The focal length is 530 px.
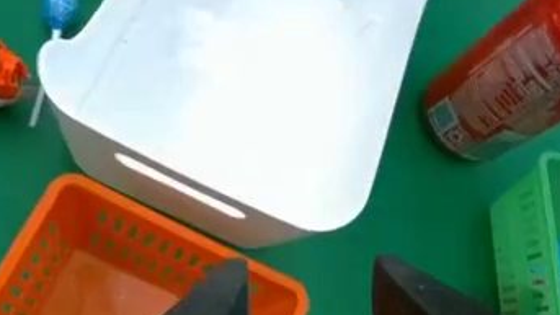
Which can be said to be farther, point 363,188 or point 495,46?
point 495,46

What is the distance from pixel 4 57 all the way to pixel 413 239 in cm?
23.5

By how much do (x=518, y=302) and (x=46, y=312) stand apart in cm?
24.5

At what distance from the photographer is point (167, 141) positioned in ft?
0.91

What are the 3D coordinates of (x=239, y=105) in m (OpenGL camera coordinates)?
(-0.023, 0.029, -0.302)

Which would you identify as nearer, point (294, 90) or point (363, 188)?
point (363, 188)

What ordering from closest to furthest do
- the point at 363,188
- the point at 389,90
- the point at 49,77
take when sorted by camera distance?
the point at 49,77, the point at 363,188, the point at 389,90

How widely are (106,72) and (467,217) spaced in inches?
9.00

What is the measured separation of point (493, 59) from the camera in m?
0.29

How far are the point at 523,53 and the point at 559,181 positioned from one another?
9.0 centimetres

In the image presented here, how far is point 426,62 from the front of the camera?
36.8 cm

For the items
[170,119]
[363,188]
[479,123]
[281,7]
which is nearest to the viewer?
[363,188]

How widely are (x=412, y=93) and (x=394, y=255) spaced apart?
0.11 metres

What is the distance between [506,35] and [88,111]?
8.47 inches

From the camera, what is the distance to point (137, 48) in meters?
0.29

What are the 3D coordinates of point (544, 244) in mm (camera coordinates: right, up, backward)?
(136, -45, -277)

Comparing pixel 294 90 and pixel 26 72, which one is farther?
pixel 294 90

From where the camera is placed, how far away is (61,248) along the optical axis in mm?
223

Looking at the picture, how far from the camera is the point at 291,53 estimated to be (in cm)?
32.7

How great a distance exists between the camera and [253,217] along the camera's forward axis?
21.2cm

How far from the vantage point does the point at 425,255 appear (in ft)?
1.02

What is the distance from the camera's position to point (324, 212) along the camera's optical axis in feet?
0.68

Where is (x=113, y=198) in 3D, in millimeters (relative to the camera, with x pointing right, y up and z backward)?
(-65, -16, -203)
